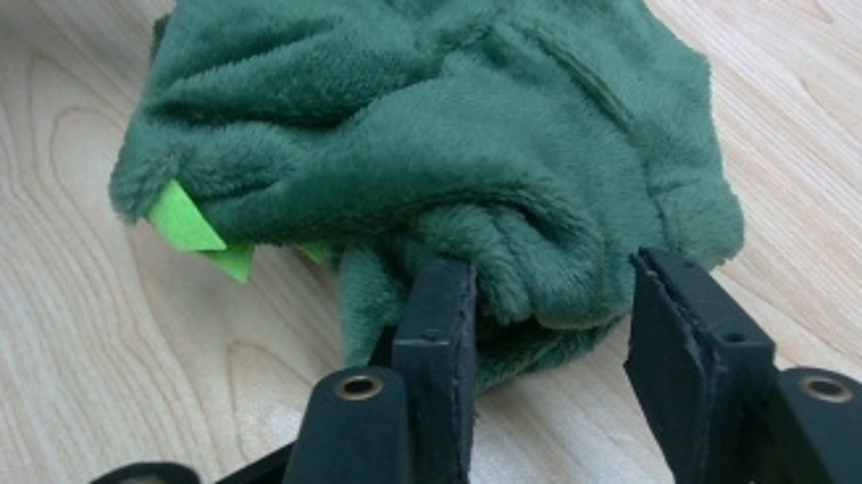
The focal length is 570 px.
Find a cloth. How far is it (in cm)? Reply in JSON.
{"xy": [450, 101], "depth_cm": 12.0}
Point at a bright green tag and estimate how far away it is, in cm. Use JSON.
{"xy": [193, 224], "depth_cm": 11.2}
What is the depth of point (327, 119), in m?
0.122
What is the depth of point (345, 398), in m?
0.066
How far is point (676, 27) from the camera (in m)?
0.240
